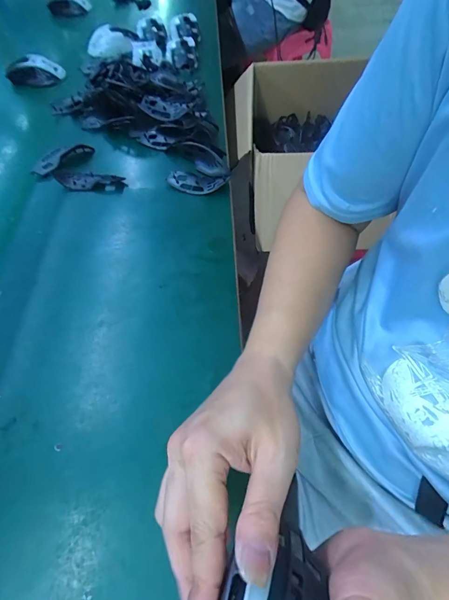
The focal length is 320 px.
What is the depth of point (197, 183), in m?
0.479
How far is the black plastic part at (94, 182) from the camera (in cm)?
49.3
